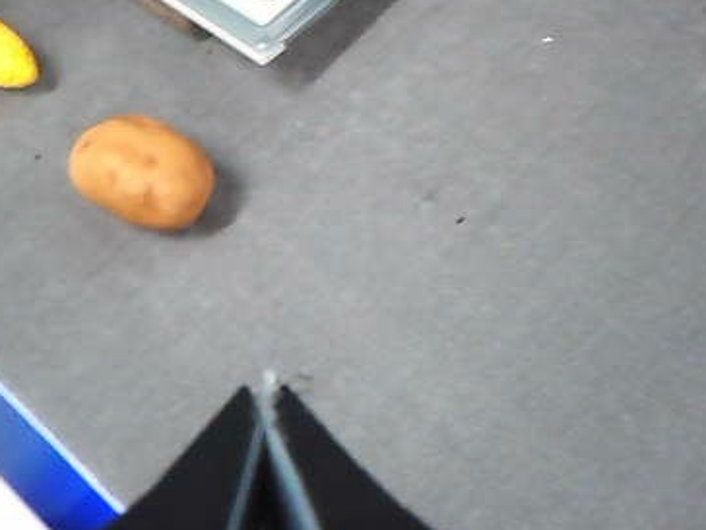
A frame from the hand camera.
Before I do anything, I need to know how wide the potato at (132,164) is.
0.060 metres
